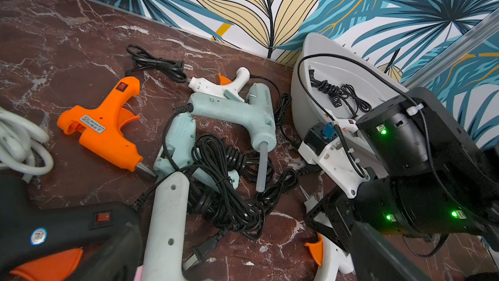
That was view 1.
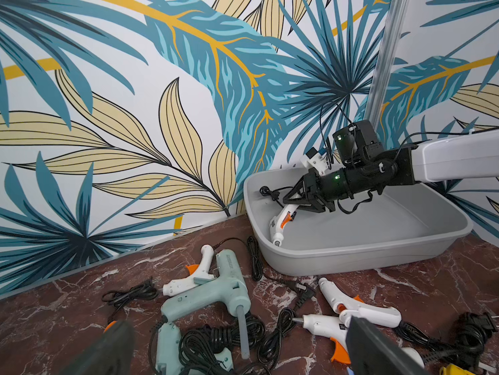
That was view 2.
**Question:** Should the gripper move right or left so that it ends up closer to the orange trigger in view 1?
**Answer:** left

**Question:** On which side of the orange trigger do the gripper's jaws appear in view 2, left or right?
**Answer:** left

